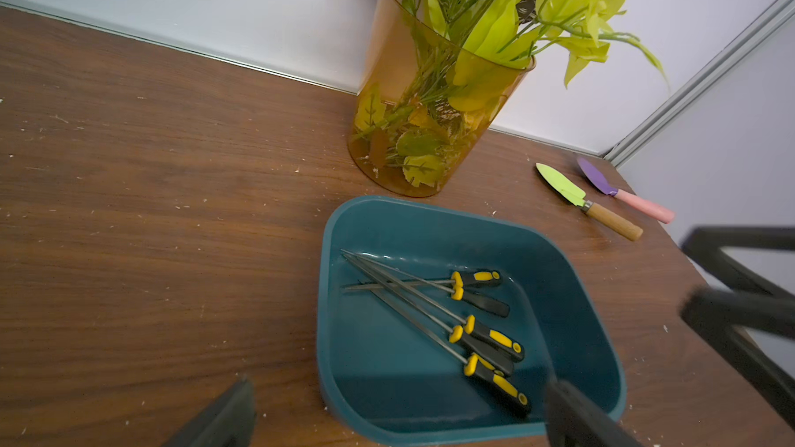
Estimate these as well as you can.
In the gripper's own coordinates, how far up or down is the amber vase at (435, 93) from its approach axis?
5.9 cm up

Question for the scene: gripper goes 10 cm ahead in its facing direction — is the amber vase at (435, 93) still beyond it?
yes

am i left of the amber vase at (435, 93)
yes

